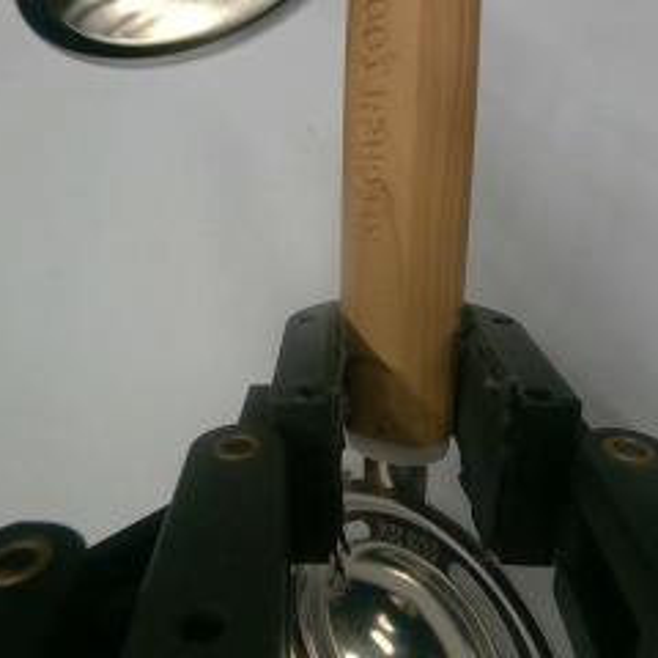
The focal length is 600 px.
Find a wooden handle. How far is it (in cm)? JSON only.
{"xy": [409, 86], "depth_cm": 8.8}
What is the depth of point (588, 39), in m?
0.19
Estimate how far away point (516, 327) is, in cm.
9.7
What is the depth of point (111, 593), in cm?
6.4
